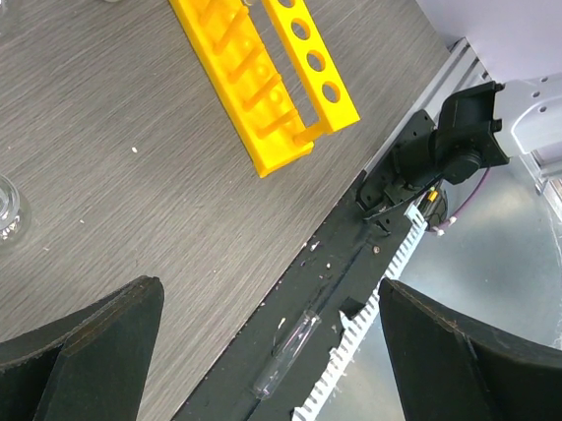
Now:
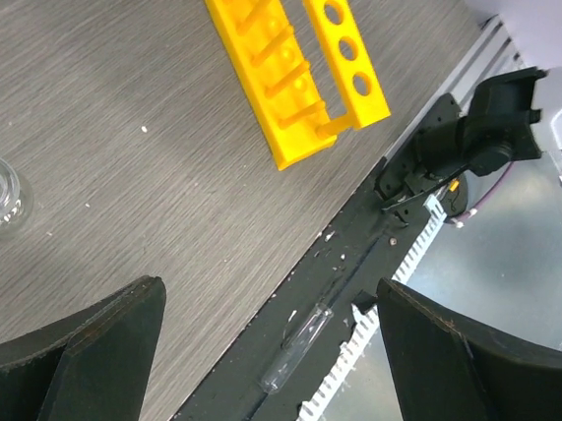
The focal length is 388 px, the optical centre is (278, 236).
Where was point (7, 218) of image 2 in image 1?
[6, 233]
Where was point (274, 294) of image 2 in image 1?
[262, 303]
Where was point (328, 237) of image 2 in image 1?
[313, 247]
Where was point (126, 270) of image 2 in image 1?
[119, 282]
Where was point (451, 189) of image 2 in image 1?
[430, 199]
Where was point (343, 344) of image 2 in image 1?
[333, 350]
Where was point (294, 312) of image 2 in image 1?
[283, 319]
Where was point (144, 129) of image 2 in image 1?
[134, 150]
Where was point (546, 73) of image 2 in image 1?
[503, 86]
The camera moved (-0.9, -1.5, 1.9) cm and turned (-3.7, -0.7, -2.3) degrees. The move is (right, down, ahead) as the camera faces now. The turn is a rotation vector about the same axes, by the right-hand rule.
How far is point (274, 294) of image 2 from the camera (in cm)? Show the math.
Same point in image 1: (262, 303)
Lens distortion: small
With the camera's turn undone = (262, 303) rotated by (3.7, 0.7, 2.3) degrees = (265, 277)
Disparity in y = 277 - 294 = -17 px
Pixels from centre = 277 - 236 = 41 px
Depth = (focal length * move down - pixels from centre * move ahead) / disparity = (388 * (-1.5) - 41 * 1.9) / (-17) = (-582 - 77.9) / (-17) = -659.9 / (-17) = 38.8 cm
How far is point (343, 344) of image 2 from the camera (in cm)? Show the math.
Same point in image 1: (333, 350)
Lens distortion: small
With the camera's turn undone = (333, 350) rotated by (3.7, 0.7, 2.3) degrees = (333, 326)
Disparity in y = 326 - 344 = -18 px
Pixels from centre = 326 - 236 = 90 px
Depth = (focal length * move down - pixels from centre * move ahead) / disparity = (388 * (-1.5) - 90 * 1.9) / (-18) = (-582 - 171) / (-18) = -753 / (-18) = 41.8 cm
